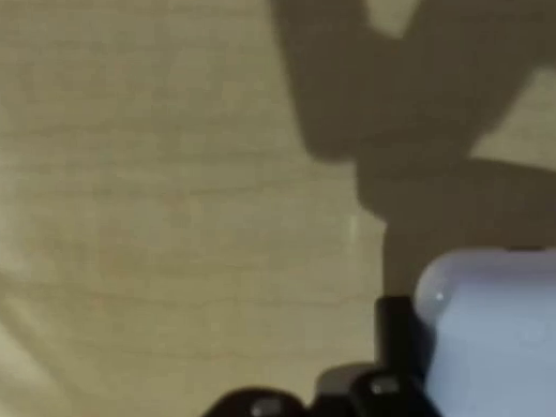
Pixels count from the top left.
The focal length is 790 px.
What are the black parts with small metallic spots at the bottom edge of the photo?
likely the gripper's fingers

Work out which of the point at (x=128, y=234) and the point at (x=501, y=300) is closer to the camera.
The point at (x=501, y=300)

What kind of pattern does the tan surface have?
faint wood grain lines

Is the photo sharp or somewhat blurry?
somewhat blurry

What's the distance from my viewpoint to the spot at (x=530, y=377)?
Approximately 14.3 cm

